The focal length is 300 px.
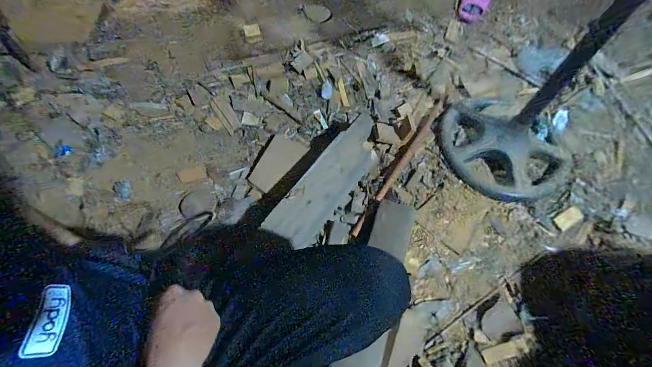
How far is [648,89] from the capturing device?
3.605 ft

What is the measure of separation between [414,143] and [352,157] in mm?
261

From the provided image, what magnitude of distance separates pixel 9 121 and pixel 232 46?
69.1 centimetres

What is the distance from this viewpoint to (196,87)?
0.986 m

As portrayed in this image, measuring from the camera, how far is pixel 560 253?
2.703ft

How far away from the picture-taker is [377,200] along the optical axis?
2.671 ft

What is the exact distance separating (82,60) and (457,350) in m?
1.380

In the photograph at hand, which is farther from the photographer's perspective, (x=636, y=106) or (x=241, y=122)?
(x=636, y=106)

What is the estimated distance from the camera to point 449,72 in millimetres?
1089

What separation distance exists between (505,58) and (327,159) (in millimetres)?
858

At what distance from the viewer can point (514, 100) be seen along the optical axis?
102.6 centimetres

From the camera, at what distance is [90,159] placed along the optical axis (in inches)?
33.10

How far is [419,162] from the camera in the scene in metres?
0.920

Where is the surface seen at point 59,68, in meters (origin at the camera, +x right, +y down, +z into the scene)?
(-0.833, -0.359, 0.929)

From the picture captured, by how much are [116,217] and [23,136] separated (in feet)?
1.244

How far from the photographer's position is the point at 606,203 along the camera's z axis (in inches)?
34.69

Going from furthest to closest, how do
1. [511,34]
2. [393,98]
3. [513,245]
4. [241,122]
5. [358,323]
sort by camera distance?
[511,34], [393,98], [241,122], [513,245], [358,323]

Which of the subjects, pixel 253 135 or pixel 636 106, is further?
pixel 636 106

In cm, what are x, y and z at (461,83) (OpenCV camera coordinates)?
(48.4, -35.7, 106.2)

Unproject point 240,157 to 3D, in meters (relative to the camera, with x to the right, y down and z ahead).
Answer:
(-0.260, -0.080, 0.901)

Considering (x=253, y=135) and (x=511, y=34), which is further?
(x=511, y=34)

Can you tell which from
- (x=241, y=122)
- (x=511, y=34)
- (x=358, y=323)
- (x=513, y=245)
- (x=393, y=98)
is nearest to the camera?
(x=358, y=323)

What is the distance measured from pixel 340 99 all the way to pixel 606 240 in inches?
35.31
